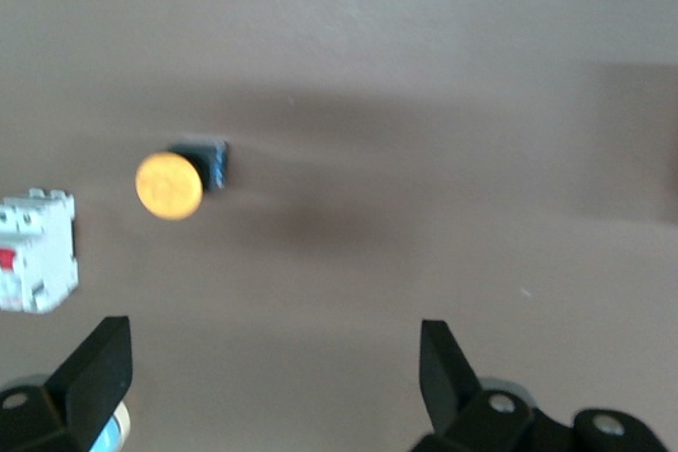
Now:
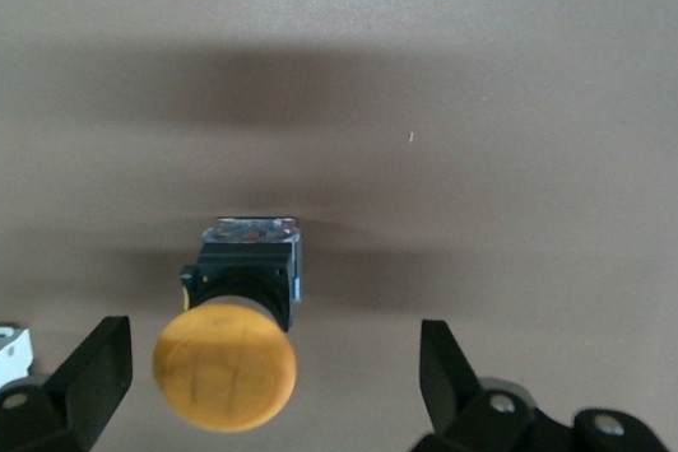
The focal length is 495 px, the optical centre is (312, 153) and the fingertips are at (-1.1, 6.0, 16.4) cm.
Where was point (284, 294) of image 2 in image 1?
[207, 167]
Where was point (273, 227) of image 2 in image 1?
[210, 145]
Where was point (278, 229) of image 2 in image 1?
[212, 146]
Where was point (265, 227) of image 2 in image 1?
[206, 144]
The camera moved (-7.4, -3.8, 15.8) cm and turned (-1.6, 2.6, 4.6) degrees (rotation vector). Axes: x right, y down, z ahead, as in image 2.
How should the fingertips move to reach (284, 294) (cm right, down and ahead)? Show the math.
In image 1: (207, 167)
Lens distortion: small
Corrected for the turn = (207, 167) rotated by (1.6, -2.6, -4.6) degrees = (184, 163)
Disparity in y = 163 - 294 = -131 px
Pixels from centre = 163 - 153 = 10 px
Depth = (focal length * move down - pixels from centre * move ahead) / disparity = (495 * (-3.8) - 10 * 15.8) / (-131) = (-1881 - 158) / (-131) = -2039 / (-131) = 15.6 cm
Right of the camera = (x - centre x) * depth / focal length = (284 - 312) * 15.6 / 495 = -0.9 cm
Down from the camera = (y - centre y) * depth / focal length = (294 - 153) * 15.6 / 495 = 4.4 cm
Offset = (right, down, depth) - fingertips = (-0.9, 4.4, 15.6) - (-1.1, 6.0, 16.4) = (0.2, -1.6, -0.8) cm
Would the fingertips close on that exact spot? maybe
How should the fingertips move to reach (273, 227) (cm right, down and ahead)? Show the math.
In image 1: (210, 145)
Lens distortion: small
Corrected for the turn = (210, 145) rotated by (1.6, -2.6, -4.6) degrees = (185, 140)
Disparity in x = 185 - 273 = -88 px
Pixels from centre = 185 - 312 = -127 px
Depth = (focal length * move right - pixels from centre * move ahead) / disparity = (495 * (-7.4) - (-127) * 15.8) / (-88) = (-3663 - (-2006.6)) / (-88) = -1656.4 / (-88) = 18.8 cm
Right of the camera = (x - centre x) * depth / focal length = (273 - 312) * 18.8 / 495 = -1.5 cm
Down from the camera = (y - centre y) * depth / focal length = (227 - 153) * 18.8 / 495 = 2.8 cm
Offset = (right, down, depth) - fingertips = (-1.5, 2.8, 18.8) - (-1.1, 6.0, 16.4) = (-0.4, -3.2, 2.4) cm
Would the fingertips close on that exact spot? no
